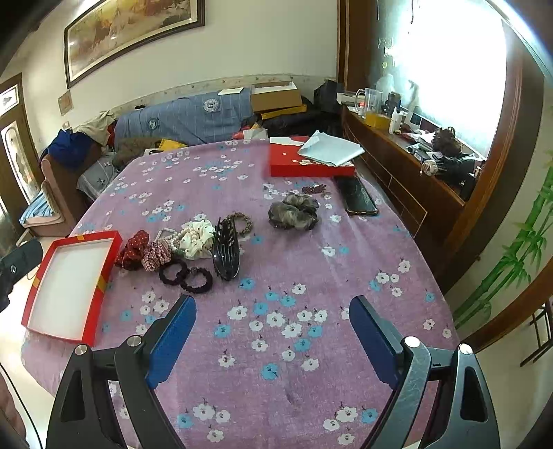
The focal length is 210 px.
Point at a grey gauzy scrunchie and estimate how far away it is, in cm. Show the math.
Position in the image: (296, 212)
Edge pixels: (269, 209), (316, 213)
Apparent size = sqrt((316 - 269)^2 + (213 - 209)^2) = 47 px
Real size: about 8.7 cm
Depth = focal length * real size / apparent size = 210 * 8.7 / 47 = 38.9 cm
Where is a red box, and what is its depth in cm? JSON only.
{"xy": [285, 161], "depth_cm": 54.5}
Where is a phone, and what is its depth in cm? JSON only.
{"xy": [358, 201], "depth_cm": 46.4}
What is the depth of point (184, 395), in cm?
19.9
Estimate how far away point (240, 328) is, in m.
0.275
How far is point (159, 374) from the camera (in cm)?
6.2
